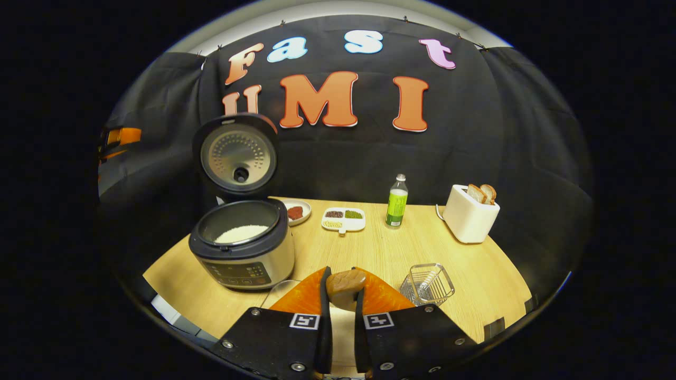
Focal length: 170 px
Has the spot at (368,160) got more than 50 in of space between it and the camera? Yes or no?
No.
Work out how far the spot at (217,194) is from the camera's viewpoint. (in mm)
395 mm.
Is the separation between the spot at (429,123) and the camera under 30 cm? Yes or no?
No.
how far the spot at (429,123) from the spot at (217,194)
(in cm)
89.2 cm.
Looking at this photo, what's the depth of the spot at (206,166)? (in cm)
33.0 cm.
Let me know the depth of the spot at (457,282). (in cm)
28.7 cm.
